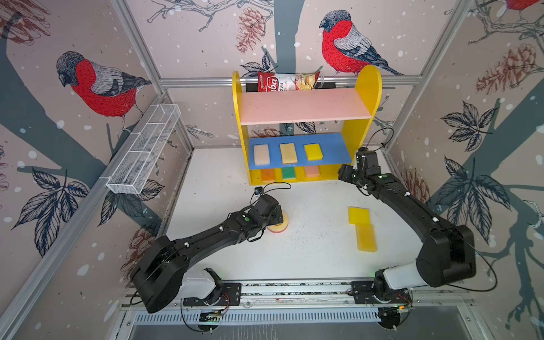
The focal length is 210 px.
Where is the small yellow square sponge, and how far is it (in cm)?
(313, 151), 98.5 cm
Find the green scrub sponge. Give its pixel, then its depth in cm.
(288, 173), 107.8 cm
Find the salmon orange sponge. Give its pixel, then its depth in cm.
(311, 171), 106.7 cm
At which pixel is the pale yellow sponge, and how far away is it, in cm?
(289, 155), 98.0 cm
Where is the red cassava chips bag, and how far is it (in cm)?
(267, 81), 87.9 cm
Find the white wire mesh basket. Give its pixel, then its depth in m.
(134, 171), 0.725 m
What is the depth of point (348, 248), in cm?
85.6
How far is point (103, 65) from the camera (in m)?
0.674
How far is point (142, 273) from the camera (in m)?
0.438
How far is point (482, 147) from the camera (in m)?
0.680
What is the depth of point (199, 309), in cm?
72.5
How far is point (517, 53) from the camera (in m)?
0.570
